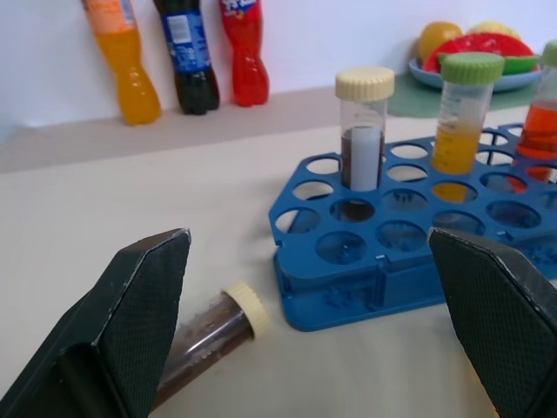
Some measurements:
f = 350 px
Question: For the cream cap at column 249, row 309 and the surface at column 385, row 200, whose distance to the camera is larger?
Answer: the surface at column 385, row 200

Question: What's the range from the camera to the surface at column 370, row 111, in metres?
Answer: 0.203 metres

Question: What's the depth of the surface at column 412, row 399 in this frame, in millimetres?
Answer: 163 millimetres

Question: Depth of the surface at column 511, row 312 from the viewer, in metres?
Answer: 0.067 metres

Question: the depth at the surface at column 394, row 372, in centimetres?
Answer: 17.6 centimetres

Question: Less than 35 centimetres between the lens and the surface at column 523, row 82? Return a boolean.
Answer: false

